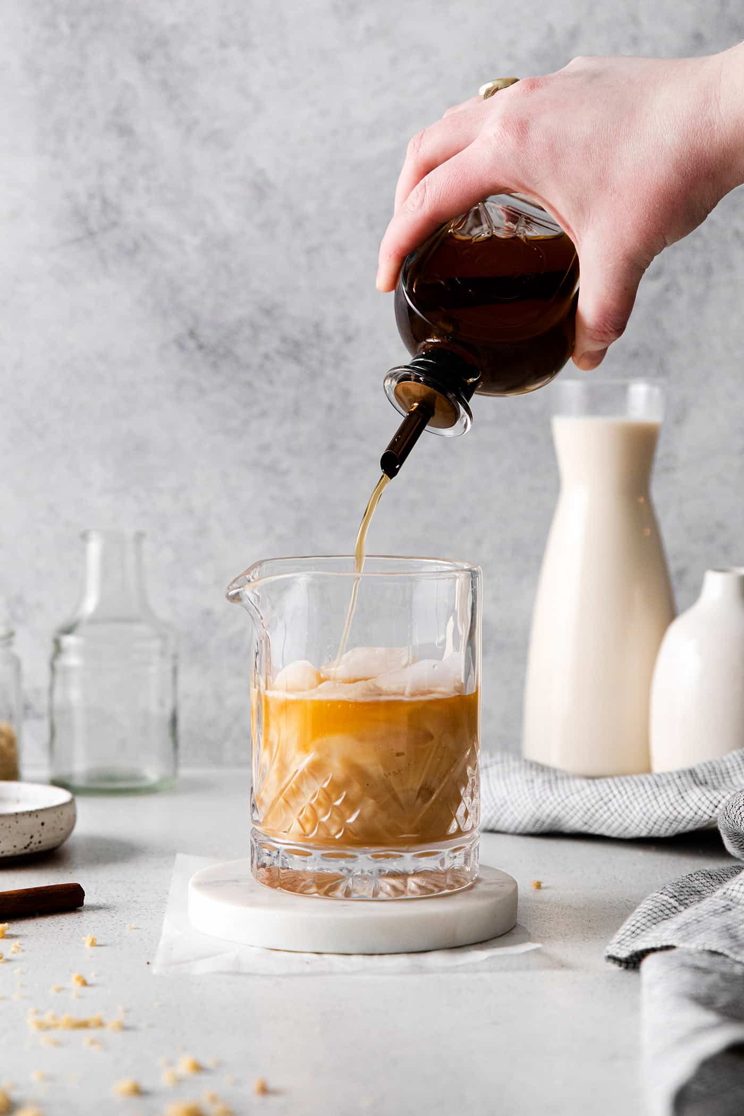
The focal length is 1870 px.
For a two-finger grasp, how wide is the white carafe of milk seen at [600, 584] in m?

0.072 m

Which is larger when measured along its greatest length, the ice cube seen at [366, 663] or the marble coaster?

the marble coaster

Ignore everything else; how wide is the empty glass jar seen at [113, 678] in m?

0.071 m

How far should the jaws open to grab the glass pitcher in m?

0.090 m

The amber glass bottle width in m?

0.078 m

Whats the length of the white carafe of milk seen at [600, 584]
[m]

0.215 m

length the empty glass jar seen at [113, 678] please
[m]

0.150 m

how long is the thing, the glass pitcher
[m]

0.137 m

